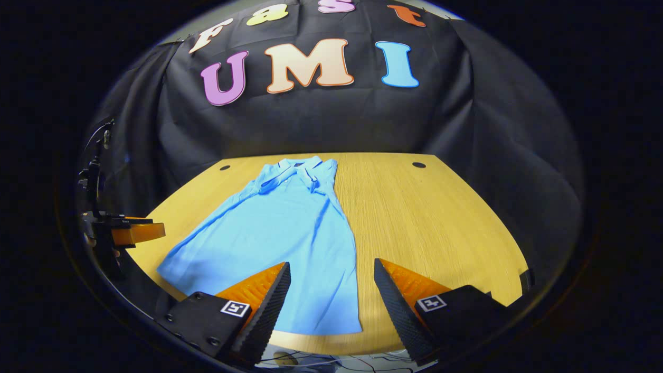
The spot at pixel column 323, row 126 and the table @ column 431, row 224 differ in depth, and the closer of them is the table @ column 431, row 224.
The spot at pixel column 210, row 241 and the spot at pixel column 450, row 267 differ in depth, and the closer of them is the spot at pixel column 450, row 267.
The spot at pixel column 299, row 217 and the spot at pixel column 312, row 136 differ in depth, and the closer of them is the spot at pixel column 299, row 217.
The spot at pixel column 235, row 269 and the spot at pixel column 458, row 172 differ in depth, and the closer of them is the spot at pixel column 235, row 269.
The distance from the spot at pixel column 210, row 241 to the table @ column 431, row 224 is 49.5 centimeters.
